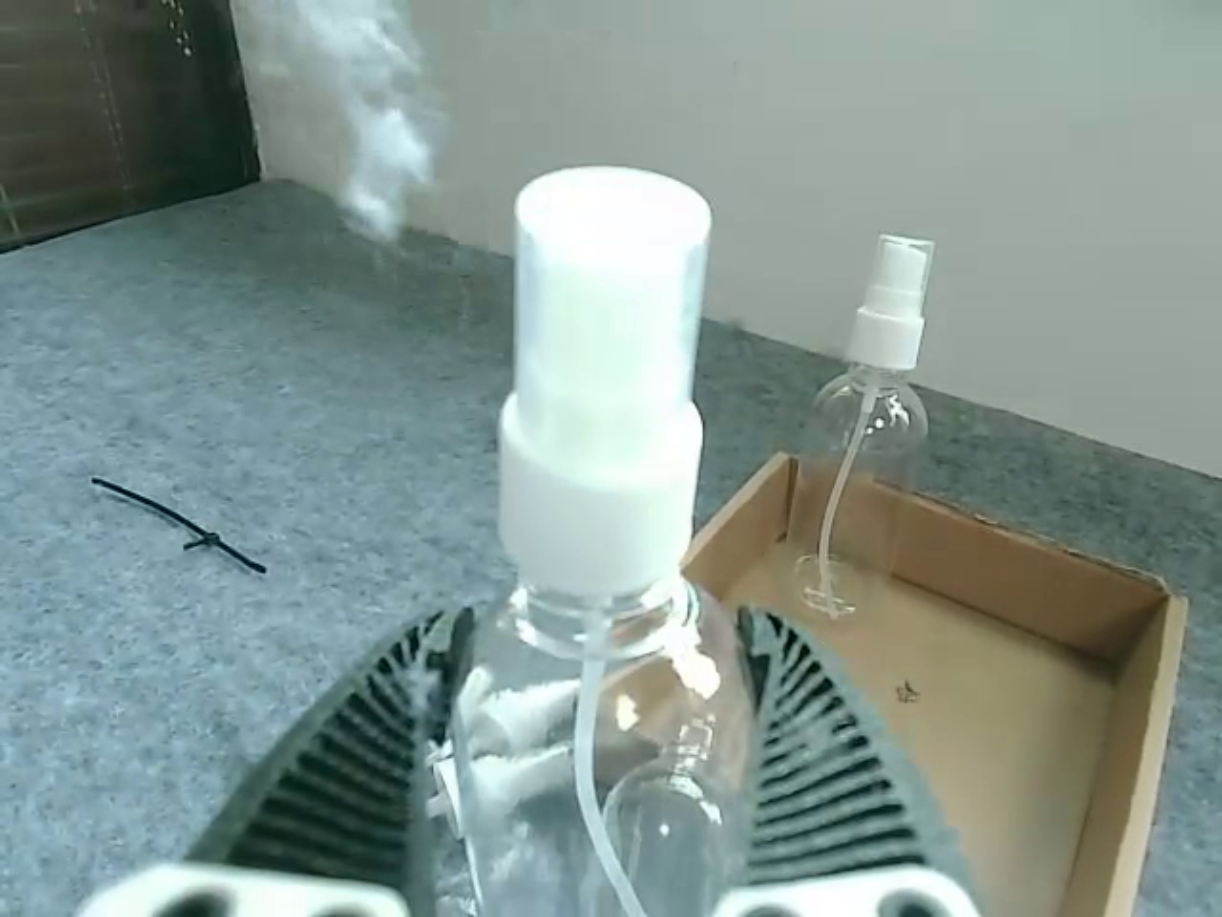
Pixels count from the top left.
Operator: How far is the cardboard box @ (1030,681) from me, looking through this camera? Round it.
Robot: approx. 31 cm
